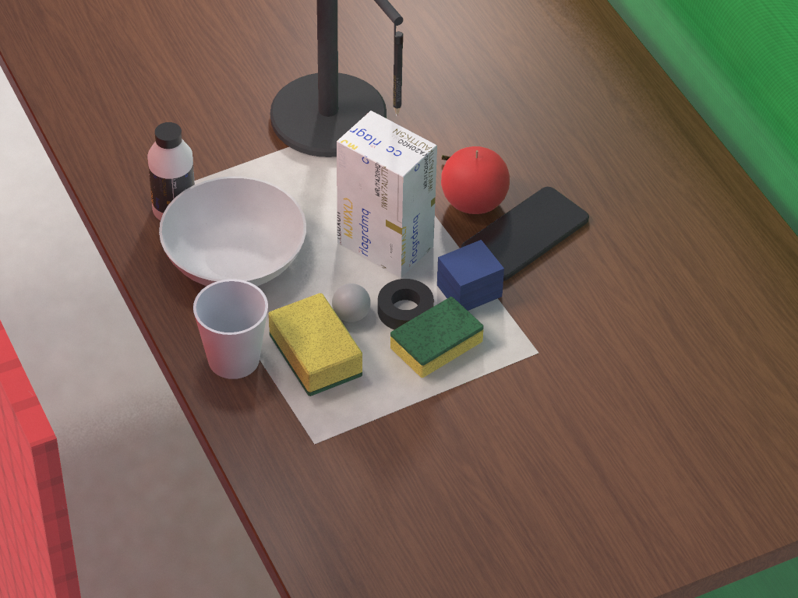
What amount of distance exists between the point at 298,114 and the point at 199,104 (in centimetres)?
12.5

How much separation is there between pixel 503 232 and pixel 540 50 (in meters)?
0.327

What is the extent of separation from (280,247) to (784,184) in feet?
1.993

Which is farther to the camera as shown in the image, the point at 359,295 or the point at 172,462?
the point at 172,462

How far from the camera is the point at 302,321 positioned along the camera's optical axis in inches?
99.40

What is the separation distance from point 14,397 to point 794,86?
120.9 centimetres

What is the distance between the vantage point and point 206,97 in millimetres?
2817

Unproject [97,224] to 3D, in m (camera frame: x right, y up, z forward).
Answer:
(-0.346, 0.086, 2.672)

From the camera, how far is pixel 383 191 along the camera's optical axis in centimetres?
253.9

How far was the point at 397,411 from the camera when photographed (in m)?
2.493

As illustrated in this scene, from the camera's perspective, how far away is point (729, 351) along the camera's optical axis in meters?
2.556

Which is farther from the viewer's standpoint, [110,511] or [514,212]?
[110,511]

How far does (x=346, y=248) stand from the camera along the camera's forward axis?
265.1 centimetres

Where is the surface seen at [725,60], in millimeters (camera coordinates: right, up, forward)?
(392, 287, 2793)

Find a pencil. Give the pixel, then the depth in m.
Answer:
(397, 71), 2.541 m

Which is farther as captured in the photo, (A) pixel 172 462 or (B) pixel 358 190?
(A) pixel 172 462

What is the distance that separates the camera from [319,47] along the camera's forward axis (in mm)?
2701

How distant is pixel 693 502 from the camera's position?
2416 mm
